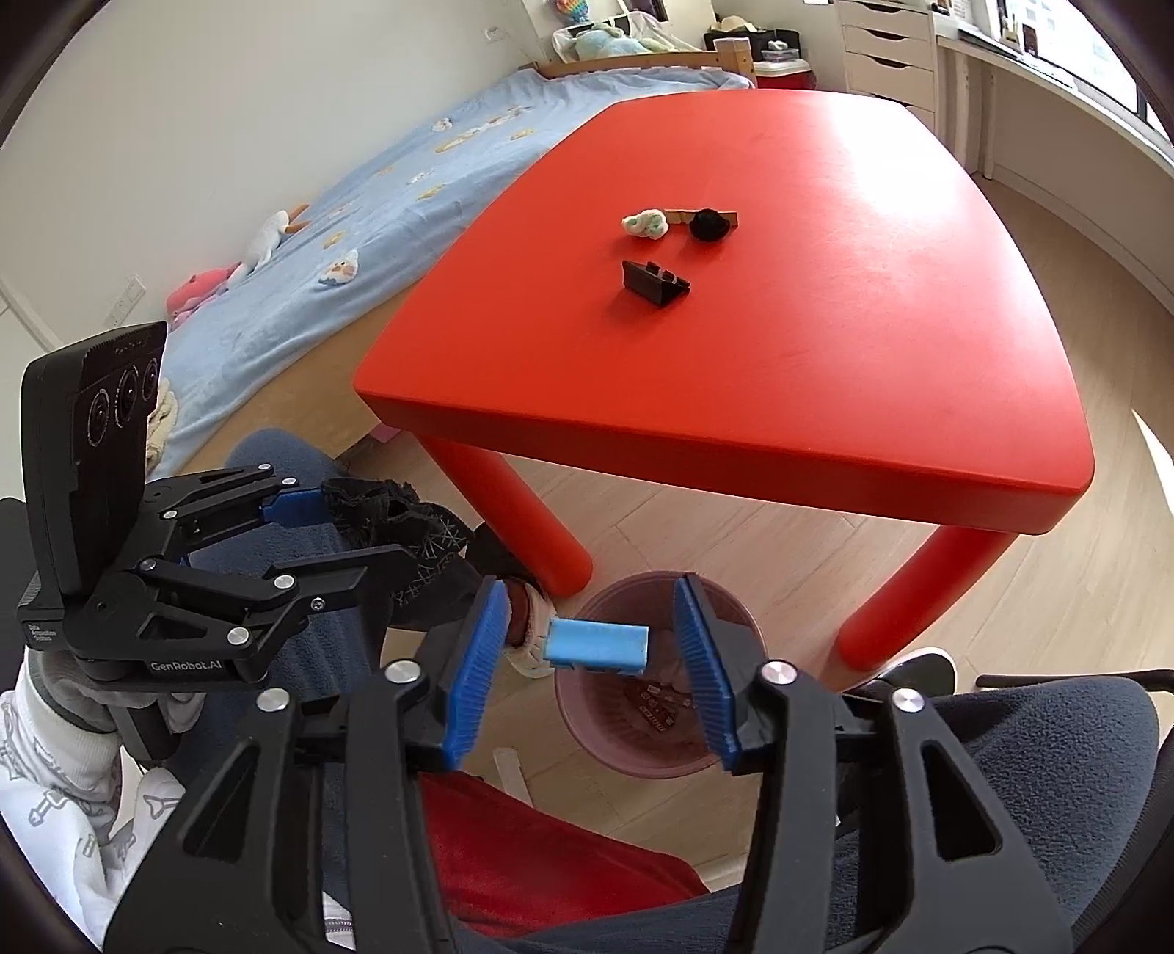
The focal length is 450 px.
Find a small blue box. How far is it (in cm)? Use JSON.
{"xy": [577, 643], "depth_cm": 12.0}
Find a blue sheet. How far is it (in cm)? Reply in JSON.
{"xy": [495, 140], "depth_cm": 91.6}
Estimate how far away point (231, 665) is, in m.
0.09
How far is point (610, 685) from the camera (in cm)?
53.8
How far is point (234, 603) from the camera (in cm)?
10.6
